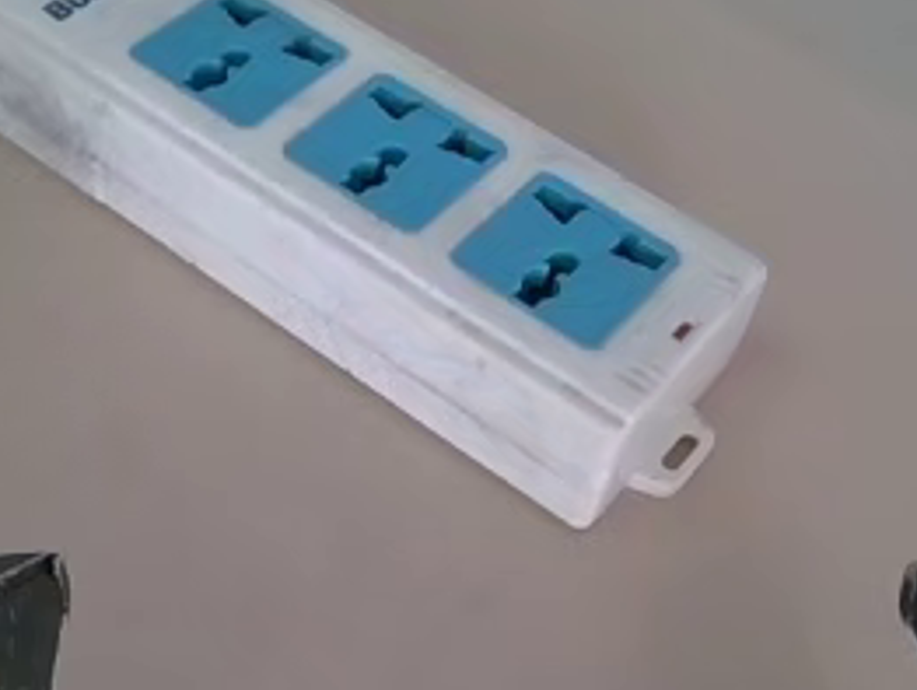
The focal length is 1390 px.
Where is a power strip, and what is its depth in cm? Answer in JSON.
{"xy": [502, 285], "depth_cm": 26.3}
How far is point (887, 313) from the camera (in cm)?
33.3
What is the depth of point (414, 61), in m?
0.293
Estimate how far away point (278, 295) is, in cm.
28.2
